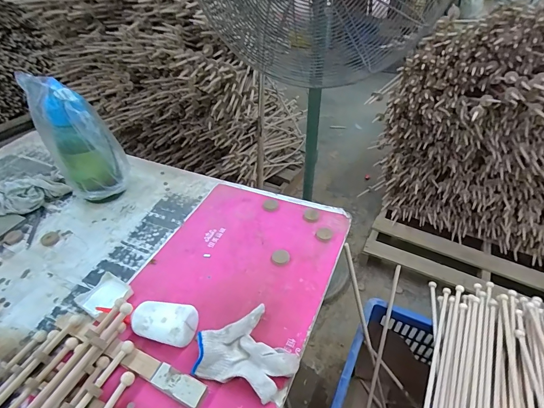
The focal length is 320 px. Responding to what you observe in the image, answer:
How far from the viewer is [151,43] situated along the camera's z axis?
111.1cm

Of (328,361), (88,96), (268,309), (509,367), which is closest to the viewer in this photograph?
(268,309)

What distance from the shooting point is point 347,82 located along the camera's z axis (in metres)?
0.765

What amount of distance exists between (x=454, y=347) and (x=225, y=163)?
1.000 meters

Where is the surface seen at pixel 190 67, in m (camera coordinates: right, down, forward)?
(-0.281, -0.470, 1.098)

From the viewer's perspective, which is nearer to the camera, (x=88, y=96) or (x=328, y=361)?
(x=328, y=361)

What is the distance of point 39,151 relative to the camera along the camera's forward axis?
3.116ft

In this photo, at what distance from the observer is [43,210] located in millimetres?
781

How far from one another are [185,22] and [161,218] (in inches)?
31.80

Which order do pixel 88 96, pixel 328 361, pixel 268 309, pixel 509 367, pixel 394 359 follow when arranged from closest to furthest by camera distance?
pixel 268 309
pixel 509 367
pixel 394 359
pixel 328 361
pixel 88 96

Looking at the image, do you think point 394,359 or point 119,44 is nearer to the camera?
point 394,359

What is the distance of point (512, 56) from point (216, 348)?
1.171m

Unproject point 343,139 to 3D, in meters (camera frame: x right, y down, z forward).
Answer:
(0.477, -0.430, 2.128)

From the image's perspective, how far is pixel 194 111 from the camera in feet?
4.027

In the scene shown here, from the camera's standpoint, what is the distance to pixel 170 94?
3.973 ft

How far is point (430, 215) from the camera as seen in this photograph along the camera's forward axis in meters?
1.408

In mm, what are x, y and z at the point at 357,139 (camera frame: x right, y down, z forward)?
(569, -428, 2130)

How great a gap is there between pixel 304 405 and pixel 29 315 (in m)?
0.822

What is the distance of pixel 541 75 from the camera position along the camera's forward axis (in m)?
0.947

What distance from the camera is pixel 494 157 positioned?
1141 millimetres

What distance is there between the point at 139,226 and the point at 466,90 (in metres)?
1.105

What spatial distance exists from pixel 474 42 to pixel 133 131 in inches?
52.51

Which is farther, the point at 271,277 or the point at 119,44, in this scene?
the point at 119,44
